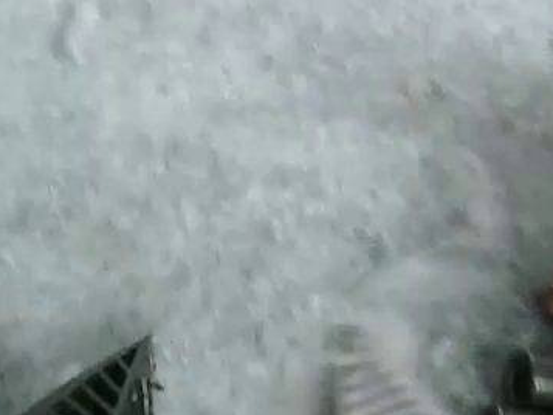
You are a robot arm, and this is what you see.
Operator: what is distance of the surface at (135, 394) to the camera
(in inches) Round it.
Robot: 5
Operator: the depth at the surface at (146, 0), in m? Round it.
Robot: 0.28
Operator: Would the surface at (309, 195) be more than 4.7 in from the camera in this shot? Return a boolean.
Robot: True
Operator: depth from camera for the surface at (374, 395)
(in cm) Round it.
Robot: 11
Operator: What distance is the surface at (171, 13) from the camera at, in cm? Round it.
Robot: 28
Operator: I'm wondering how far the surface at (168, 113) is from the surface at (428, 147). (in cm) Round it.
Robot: 9
